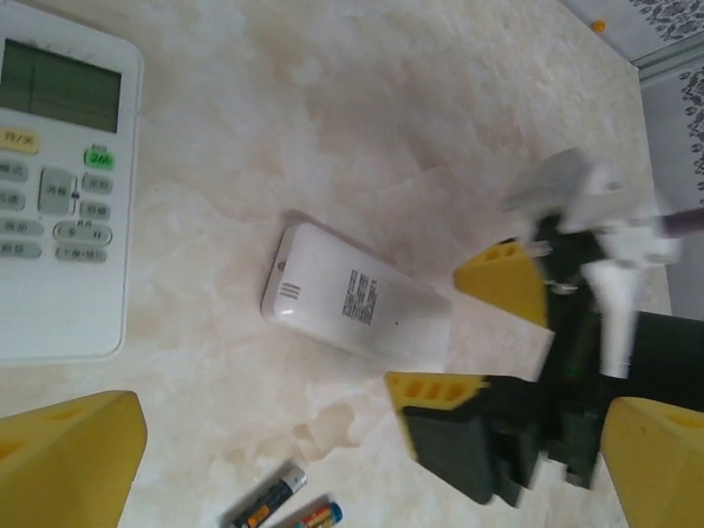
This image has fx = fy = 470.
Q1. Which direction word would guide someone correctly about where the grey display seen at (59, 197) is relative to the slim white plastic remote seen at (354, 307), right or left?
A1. left

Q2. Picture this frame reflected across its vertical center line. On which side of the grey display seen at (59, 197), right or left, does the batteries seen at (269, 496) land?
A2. left

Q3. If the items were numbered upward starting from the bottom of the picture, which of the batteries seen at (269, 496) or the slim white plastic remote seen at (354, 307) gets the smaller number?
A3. the batteries

